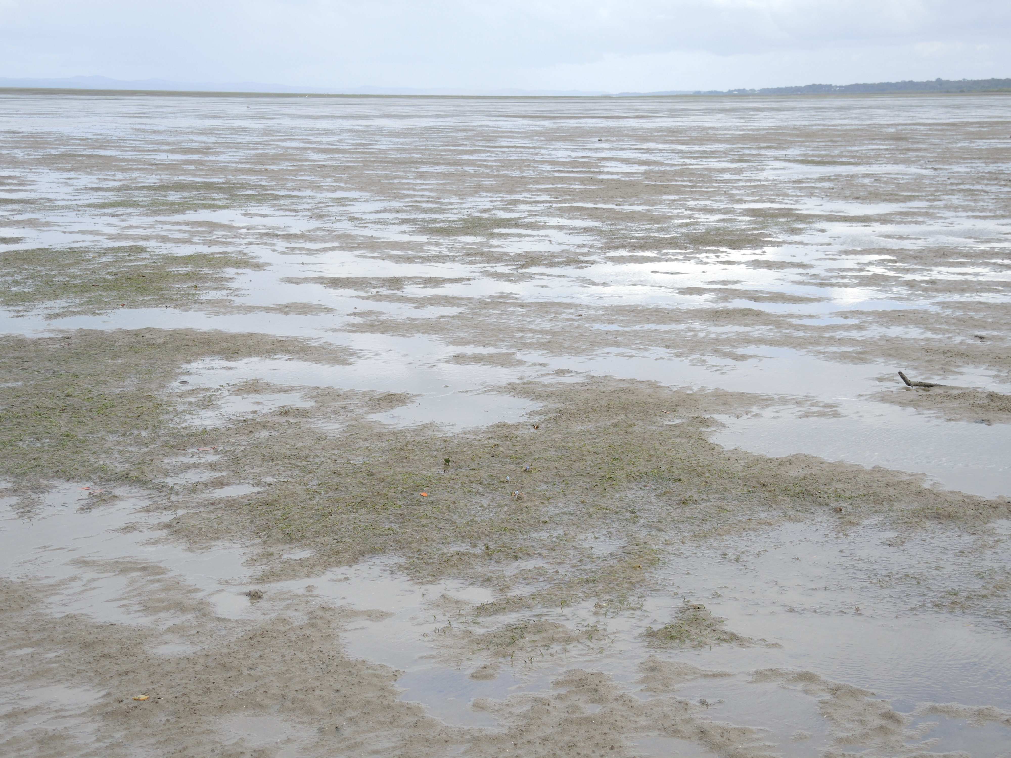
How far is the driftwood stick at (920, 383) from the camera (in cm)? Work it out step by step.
Endpoints: (897, 371), (939, 386)
Real size ≈ 24.0 cm
Size in pixels = √((939 - 897)² + (386 - 371)²) = 45 px
Focal length ≈ 1690 px
Distance = focal length · real size / size in pixels = 1690 · 24.0 / 45 = 901.3 cm
